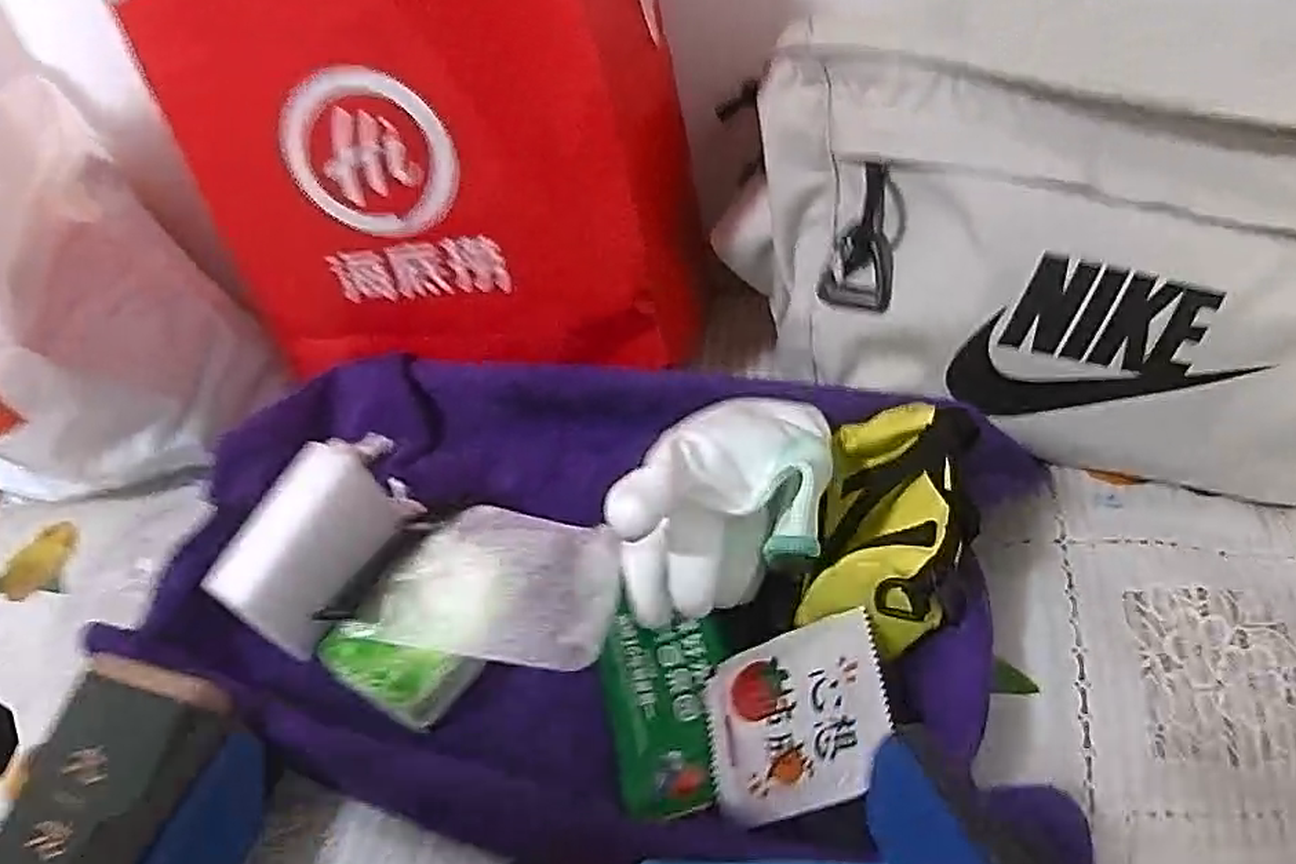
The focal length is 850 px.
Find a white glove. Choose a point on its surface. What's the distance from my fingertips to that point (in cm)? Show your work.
Where the fingertips would meet: at (573, 737), depth ≈ 12.9 cm
White glove: at (721, 500), depth ≈ 30.2 cm
Forward = object depth - fingertip depth = 30.2 - 12.9 = 17.3 cm
Right of the fingertips ≈ 5.5 cm
Down from the fingertips ≈ -3.7 cm
Straight-line distance = √(forward² + right² + down²) = √(17.3² + 5.5² + (-3.7)²) = 18.5 cm
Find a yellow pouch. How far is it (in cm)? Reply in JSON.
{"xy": [896, 525], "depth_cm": 28.4}
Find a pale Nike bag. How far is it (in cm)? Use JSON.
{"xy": [1142, 239], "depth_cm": 26.4}
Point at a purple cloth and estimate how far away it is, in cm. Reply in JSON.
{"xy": [483, 426], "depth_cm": 43.0}
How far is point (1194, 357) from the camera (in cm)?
26.8
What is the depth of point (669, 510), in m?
0.305
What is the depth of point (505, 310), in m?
0.401
